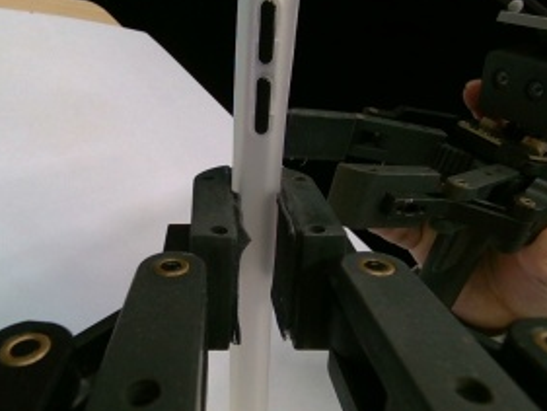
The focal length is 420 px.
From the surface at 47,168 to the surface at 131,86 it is 19.0 cm.
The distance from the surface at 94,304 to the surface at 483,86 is 24.6 cm.
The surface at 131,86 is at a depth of 45.0 cm.
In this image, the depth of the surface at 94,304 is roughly 24.3 cm.
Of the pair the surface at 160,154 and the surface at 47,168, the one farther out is the surface at 160,154.
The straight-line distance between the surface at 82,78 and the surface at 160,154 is 11.1 cm.
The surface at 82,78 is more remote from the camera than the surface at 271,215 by 30.4 cm.
